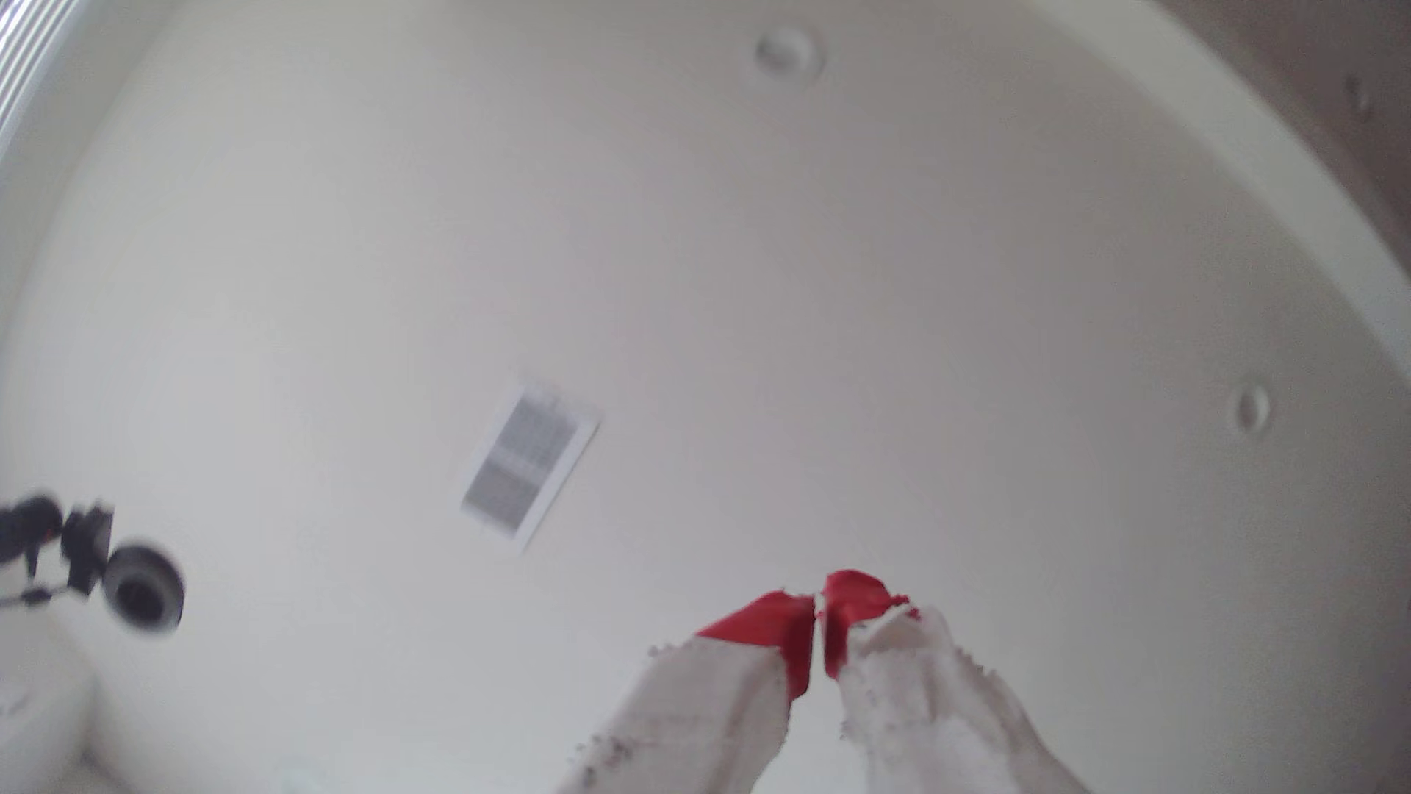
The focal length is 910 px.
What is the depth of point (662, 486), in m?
1.02
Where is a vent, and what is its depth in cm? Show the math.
Location: (541, 431)
Endpoints: (486, 523), (562, 397)
Span in the image = √((562 - 486)² + (523 - 397)²) = 147 px
Real span ≈ 17.1 cm
Depth = focal length · real span / span in the image = 910 · 17.1 / 147 = 105.9 cm
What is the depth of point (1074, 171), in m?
1.07
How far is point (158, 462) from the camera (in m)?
0.96
